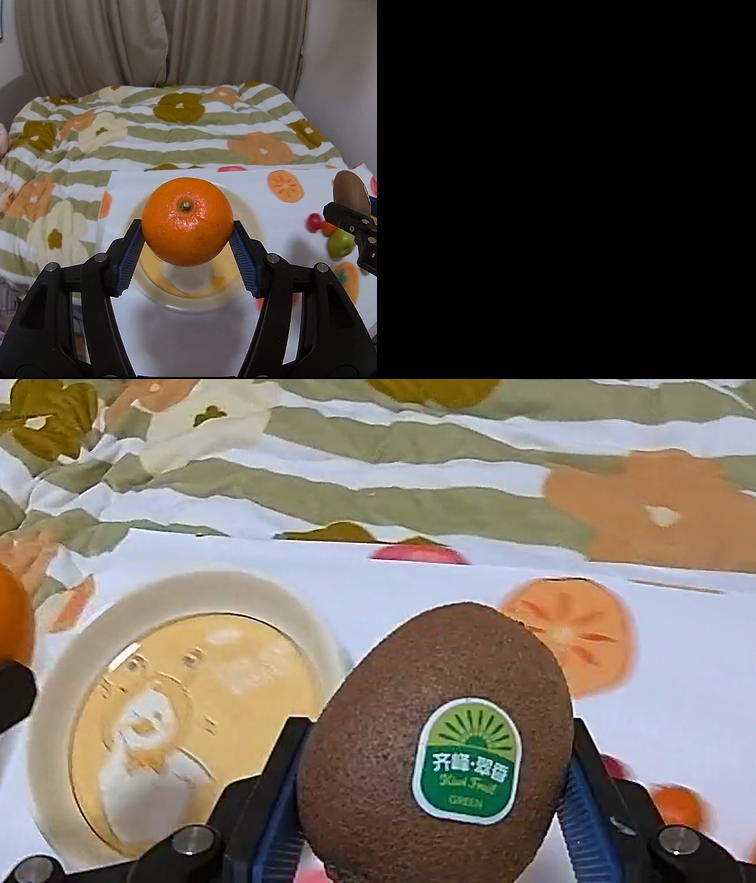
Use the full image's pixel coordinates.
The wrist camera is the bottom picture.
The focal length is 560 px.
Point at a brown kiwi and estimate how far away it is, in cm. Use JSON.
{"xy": [438, 759], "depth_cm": 8.7}
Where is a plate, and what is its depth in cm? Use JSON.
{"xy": [63, 695], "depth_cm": 28.6}
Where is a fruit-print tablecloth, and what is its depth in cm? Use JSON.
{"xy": [702, 686], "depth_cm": 28.0}
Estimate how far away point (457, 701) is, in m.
0.093
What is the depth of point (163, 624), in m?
0.328
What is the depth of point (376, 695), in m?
0.096
